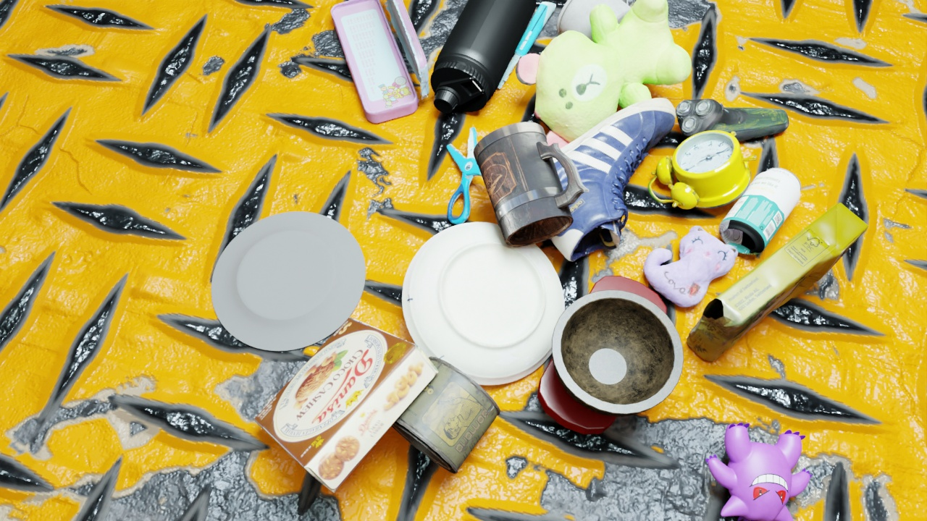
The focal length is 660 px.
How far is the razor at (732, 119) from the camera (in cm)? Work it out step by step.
Edge pixels: (676, 114), (788, 124)
True size across the view ≈ 13.9 cm
Apparent size = √((788 - 676)² + (124 - 114)²) = 112 px
Distance = focal length × true size / apparent size = 660 × 13.9 / 112 = 81.9 cm
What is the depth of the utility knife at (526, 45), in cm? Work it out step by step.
Edge pixels: (551, 2), (497, 88)
True size across the view ≈ 13.9 cm
Apparent size = √((551 - 497)² + (88 - 2)²) = 102 px
Distance = focal length × true size / apparent size = 660 × 13.9 / 102 = 89.9 cm
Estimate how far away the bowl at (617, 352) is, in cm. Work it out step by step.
Edge pixels: (551, 352), (682, 352)
True size across the view ≈ 12.6 cm
Apparent size = 682 - 551 = 131 px
Distance = focal length × true size / apparent size = 660 × 12.6 / 131 = 63.5 cm
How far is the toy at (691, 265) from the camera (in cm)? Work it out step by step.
Edge pixels: (713, 235), (659, 293)
True size across the view ≈ 8.9 cm
Apparent size = √((713 - 659)² + (293 - 235)²) = 79 px
Distance = focal length × true size / apparent size = 660 × 8.9 / 79 = 74.4 cm
